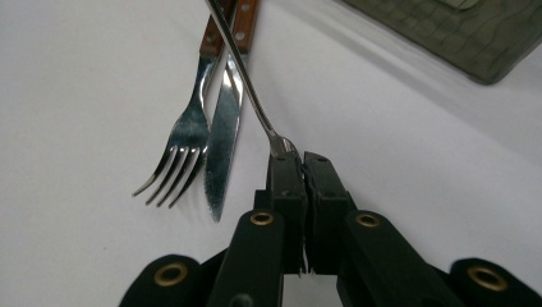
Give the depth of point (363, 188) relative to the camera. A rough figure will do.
About 138 millimetres
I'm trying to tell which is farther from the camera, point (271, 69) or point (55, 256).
Point (271, 69)
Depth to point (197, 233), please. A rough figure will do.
About 133 millimetres
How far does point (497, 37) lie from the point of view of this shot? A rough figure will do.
About 142 millimetres
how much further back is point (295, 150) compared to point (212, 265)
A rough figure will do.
About 78 millimetres
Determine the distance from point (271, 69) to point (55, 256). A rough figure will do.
About 153 millimetres
